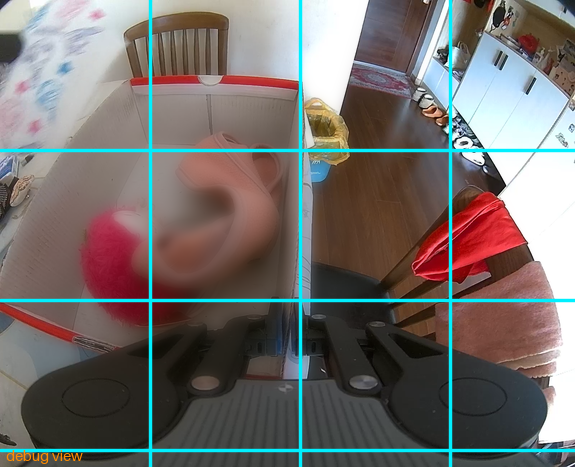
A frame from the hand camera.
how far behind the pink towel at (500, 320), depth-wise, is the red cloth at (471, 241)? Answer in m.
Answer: around 0.070 meters
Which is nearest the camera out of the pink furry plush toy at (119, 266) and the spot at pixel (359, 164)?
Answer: the pink furry plush toy at (119, 266)
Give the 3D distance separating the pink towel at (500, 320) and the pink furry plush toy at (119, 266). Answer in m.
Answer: around 0.429 meters
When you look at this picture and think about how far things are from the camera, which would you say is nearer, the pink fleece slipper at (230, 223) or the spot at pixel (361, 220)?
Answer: the pink fleece slipper at (230, 223)
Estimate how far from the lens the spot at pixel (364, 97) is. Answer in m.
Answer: around 1.890 meters
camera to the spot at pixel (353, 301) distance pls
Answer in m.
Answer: around 0.614 meters
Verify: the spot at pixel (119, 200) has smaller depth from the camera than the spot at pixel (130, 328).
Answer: no
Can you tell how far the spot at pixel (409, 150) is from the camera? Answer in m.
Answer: around 1.588 meters
